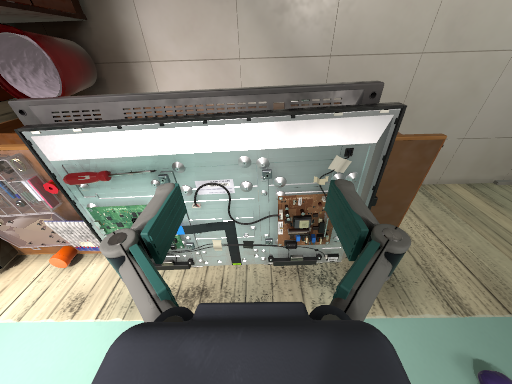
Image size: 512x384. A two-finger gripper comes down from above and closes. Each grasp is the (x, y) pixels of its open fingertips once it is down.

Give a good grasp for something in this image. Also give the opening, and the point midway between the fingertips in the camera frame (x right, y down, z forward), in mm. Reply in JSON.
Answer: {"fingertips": [[107, 164], [117, 182]], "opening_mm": 41, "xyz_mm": [-293, -38, 412]}

